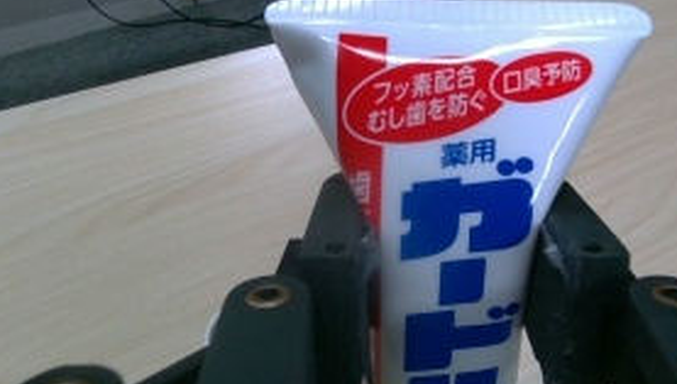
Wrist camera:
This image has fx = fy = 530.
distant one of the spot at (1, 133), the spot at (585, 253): The spot at (1, 133).
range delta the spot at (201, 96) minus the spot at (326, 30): 292 millimetres.
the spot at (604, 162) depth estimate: 341 millimetres.
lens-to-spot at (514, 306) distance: 87 millimetres.
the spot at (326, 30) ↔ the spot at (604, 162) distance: 322 millimetres.
